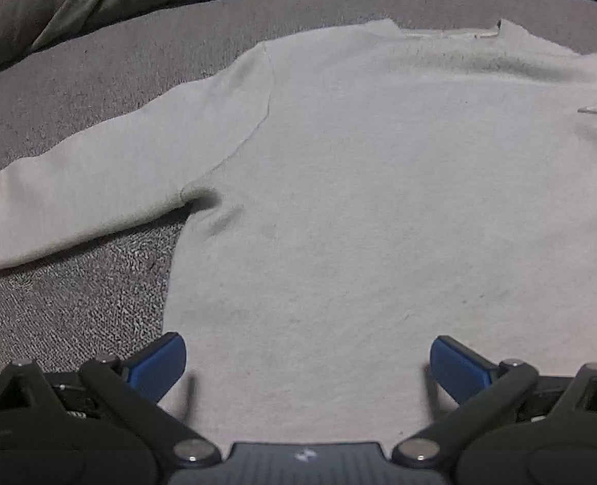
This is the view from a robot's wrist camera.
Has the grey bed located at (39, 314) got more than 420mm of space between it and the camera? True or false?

False.

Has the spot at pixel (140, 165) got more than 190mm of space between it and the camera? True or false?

True.

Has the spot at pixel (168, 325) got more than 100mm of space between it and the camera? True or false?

True.

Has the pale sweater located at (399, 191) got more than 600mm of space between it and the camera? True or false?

False.

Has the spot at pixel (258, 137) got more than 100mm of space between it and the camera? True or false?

True.

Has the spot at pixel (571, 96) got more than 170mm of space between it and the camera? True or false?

True.

